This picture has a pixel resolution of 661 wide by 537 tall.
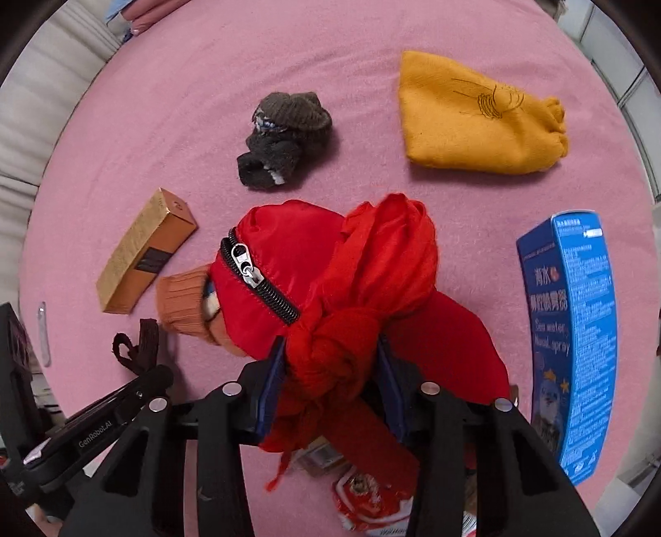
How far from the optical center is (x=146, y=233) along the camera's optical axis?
149mm

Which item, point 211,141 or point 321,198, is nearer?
point 321,198

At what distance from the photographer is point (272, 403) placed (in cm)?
8.1

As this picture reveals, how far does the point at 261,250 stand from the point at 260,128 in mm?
73

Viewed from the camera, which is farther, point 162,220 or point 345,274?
point 162,220

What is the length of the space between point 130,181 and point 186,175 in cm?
11.3

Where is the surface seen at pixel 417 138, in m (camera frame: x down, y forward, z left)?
(-0.074, 0.115, -0.047)

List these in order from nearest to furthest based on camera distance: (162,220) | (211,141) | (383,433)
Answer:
(383,433) → (162,220) → (211,141)

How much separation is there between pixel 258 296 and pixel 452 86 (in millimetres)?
168

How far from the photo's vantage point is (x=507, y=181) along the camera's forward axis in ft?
0.417

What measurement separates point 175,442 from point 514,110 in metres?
0.219

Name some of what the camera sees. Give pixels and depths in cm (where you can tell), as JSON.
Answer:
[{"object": "red zip pouch", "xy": [281, 252], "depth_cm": 12.0}, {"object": "red snack wrappers", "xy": [372, 496]}, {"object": "red scarf knot", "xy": [331, 351], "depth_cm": 9.6}]

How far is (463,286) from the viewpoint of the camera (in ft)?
0.420

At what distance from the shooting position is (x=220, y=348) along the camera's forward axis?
0.508 feet

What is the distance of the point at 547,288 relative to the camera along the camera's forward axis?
98 millimetres

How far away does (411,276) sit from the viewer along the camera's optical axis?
10.3 cm

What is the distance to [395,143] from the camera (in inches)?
5.74

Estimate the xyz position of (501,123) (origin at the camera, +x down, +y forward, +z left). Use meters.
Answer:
(-0.088, 0.101, -0.099)
